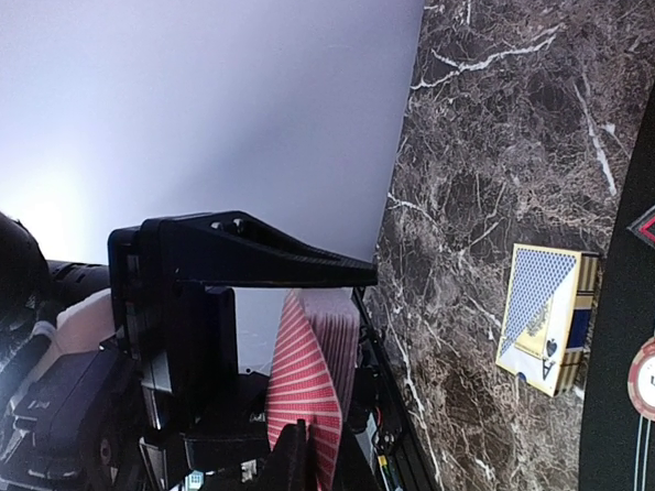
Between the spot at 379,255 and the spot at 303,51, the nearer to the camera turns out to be the spot at 303,51.
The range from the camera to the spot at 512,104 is 28 centimetres.
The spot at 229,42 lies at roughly 47 centimetres from the camera.
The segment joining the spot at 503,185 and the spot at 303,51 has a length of 35 centimetres.
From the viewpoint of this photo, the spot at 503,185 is 29 centimetres away.
